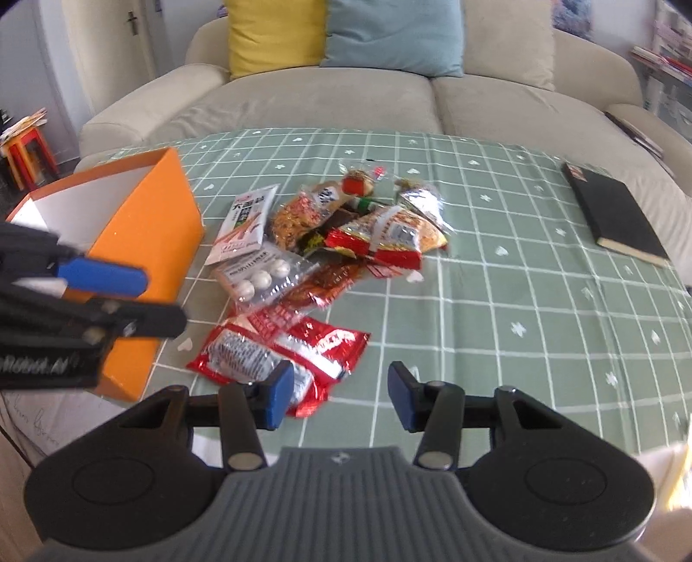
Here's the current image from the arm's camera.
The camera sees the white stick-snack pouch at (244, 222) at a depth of 337 mm.
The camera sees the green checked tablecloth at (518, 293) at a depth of 278 mm.
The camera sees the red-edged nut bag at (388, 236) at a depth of 263 mm.
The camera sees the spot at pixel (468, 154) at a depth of 450 mm.
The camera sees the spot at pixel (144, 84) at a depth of 1947 mm.
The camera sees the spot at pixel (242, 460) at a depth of 56 mm.
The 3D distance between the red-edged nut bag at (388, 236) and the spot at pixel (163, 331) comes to 190 mm.
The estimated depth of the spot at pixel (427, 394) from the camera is 97 mm.
